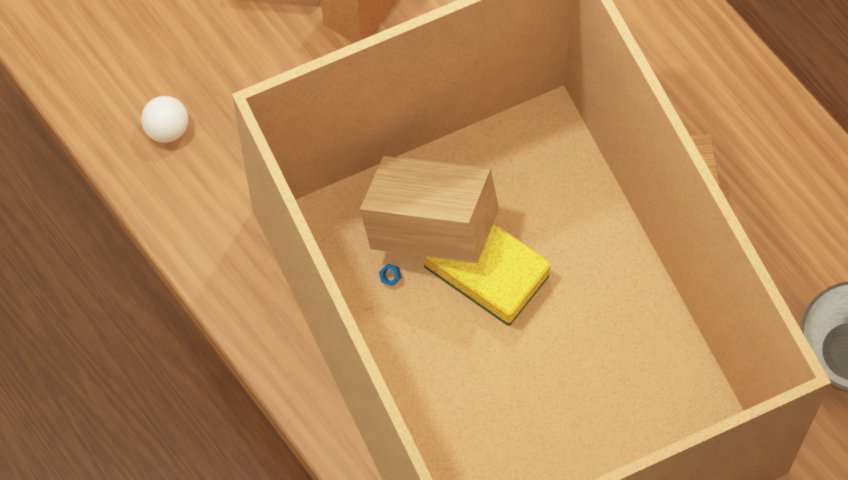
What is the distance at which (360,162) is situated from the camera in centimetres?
197.0

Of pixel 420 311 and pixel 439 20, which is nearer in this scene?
pixel 439 20

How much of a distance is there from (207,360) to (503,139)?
2.968 ft

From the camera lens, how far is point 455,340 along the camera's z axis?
1.926 m

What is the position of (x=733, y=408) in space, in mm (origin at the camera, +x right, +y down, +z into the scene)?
(254, 138, 1902)

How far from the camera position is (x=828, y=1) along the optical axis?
9.841ft

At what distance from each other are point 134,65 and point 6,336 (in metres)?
0.873

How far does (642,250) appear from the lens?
195.8 centimetres

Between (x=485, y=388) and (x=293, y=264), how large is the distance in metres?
0.194

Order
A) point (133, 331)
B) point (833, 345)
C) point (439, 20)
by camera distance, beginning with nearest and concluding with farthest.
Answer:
point (439, 20) → point (833, 345) → point (133, 331)

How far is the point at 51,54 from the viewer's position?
2036 mm

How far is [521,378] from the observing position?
1.913 metres

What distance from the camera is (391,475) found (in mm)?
1811

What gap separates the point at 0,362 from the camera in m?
2.808

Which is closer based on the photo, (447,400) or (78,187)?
(447,400)

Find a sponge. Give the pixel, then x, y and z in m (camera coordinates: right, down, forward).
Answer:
[496,275], at (0.060, 0.029, 1.919)

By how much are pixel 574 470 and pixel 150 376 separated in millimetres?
1024

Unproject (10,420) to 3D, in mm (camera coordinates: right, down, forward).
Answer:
(-495, 216, 2779)

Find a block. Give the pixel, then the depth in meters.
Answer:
(430, 209), 1.880 meters
